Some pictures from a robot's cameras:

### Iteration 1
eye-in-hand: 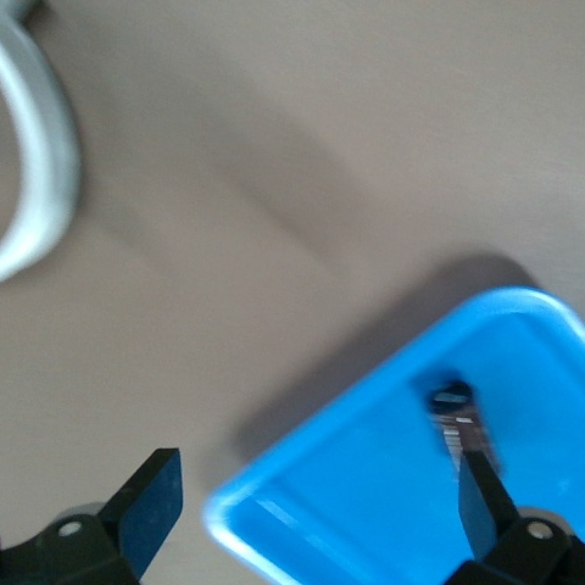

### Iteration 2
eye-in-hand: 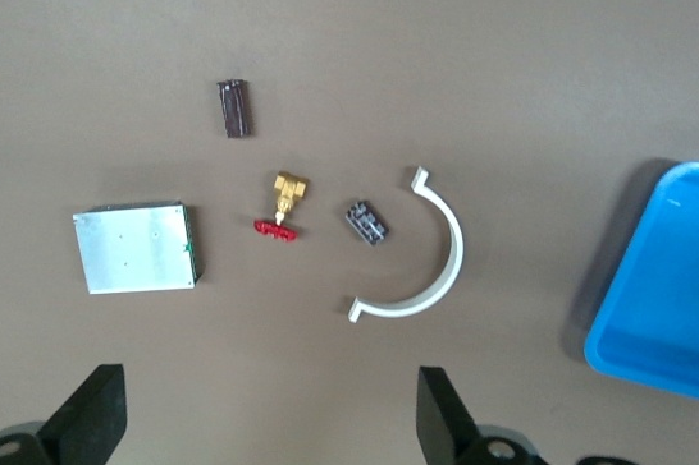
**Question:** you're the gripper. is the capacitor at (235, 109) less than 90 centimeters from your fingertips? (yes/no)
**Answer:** yes

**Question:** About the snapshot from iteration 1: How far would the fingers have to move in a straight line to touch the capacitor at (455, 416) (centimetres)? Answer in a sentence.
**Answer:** Measured from the fingertips, the capacitor at (455, 416) is 12.0 centimeters away.

